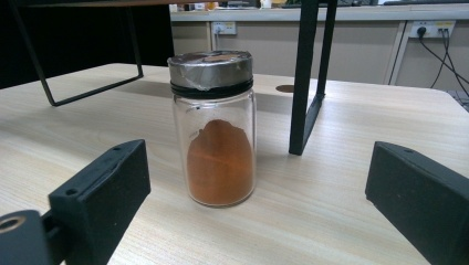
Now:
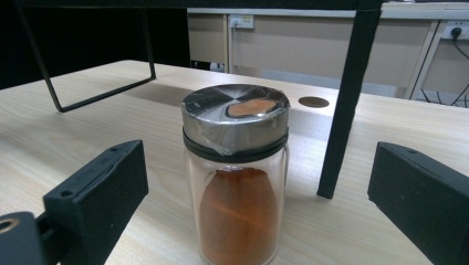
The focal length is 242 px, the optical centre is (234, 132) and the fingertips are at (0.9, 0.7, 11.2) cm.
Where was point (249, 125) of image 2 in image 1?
[219, 66]
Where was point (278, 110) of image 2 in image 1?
[241, 58]
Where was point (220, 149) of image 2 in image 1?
[199, 87]
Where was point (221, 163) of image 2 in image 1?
[201, 101]
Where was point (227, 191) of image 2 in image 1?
[208, 138]
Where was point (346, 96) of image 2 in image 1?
[302, 60]
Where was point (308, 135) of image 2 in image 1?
[282, 112]
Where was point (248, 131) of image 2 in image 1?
[219, 71]
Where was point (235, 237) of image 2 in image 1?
[216, 174]
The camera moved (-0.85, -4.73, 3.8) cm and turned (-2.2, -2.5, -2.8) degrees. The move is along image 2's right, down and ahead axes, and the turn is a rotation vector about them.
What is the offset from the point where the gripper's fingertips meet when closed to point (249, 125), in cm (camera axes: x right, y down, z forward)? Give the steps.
Same point in image 1: (219, 66)
Lens distortion: small
With the camera's turn undone = (219, 66) rotated by (2.2, 2.5, 2.8) degrees = (233, 56)
Disparity in y = 56 - 125 = -69 px
Pixels from centre = 56 - 132 = -76 px
Depth = (focal length * move down - pixels from centre * move ahead) / disparity = (242 * (-4.73) - (-76) * 3.8) / (-69) = (-1144.66 - (-288.8)) / (-69) = -855.86 / (-69) = 12.4 cm
Right of the camera = (x - centre x) * depth / focal length = (249 - 234) * 12.4 / 242 = 0.8 cm
Down from the camera = (y - centre y) * depth / focal length = (125 - 132) * 12.4 / 242 = -0.4 cm
From the fingertips = (right, down, depth) - fingertips = (0.8, -0.4, 12.4) - (0.9, 0.7, 11.2) = (-0.1, -1.1, 1.2) cm
Would closing now pinch that exact spot? maybe
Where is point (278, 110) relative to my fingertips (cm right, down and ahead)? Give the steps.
Same point in image 1: (241, 58)
Lens distortion: small
With the camera's turn undone = (241, 58) rotated by (2.2, 2.5, 2.8) degrees = (256, 48)
Disparity in y = 48 - 110 = -62 px
Pixels from centre = 48 - 132 = -84 px
Depth = (focal length * move down - pixels from centre * move ahead) / disparity = (242 * (-4.73) - (-84) * 3.8) / (-62) = (-1144.66 - (-319.2)) / (-62) = -825.46 / (-62) = 13.3 cm
Right of the camera = (x - centre x) * depth / focal length = (278 - 234) * 13.3 / 242 = 2.4 cm
Down from the camera = (y - centre y) * depth / focal length = (110 - 132) * 13.3 / 242 = -1.2 cm
From the fingertips = (right, down, depth) - fingertips = (2.4, -1.2, 13.3) - (0.9, 0.7, 11.2) = (1.5, -1.9, 2.1) cm
Would closing now pinch that exact spot? no
